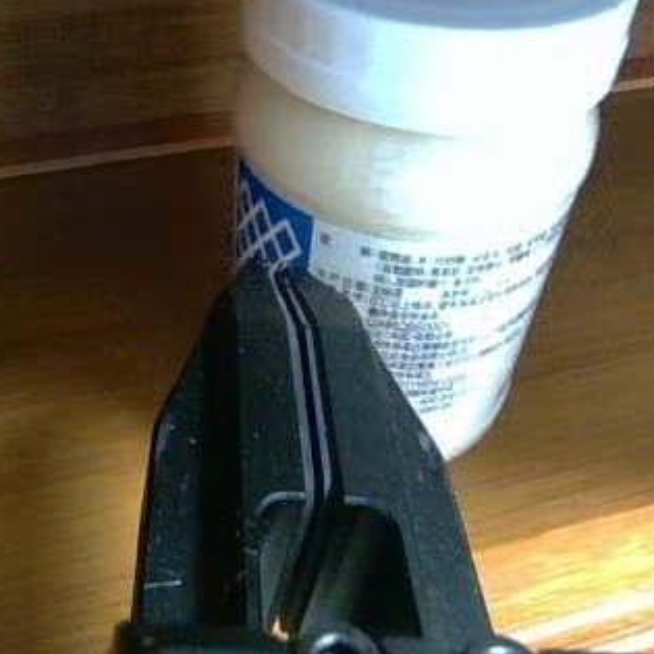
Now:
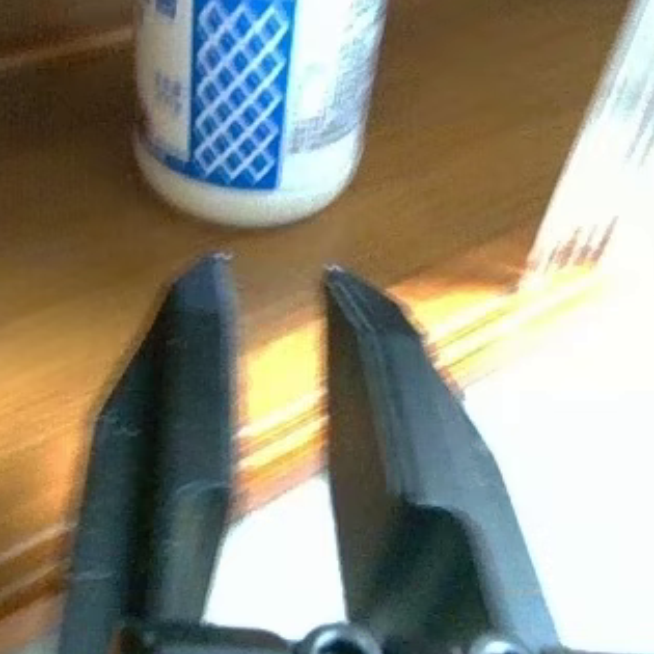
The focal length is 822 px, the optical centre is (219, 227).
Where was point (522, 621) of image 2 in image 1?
on the gripper
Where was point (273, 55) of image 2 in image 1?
moved
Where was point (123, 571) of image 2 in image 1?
on the gripper
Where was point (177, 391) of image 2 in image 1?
on the gripper
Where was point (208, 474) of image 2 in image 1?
on the gripper
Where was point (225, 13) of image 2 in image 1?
moved
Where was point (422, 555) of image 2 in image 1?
on the gripper
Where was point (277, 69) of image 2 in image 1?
moved
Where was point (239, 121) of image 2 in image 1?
moved
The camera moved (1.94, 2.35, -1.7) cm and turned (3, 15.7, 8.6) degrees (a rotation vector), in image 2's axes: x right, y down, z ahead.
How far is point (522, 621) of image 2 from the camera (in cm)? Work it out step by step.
Same point in image 1: it moves with the camera, so can't triangulate
Depth by eye ≈ 6.7 cm
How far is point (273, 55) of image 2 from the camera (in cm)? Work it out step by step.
Same point in image 1: it moved, so can't triangulate
Depth by eye ≈ 19.0 cm
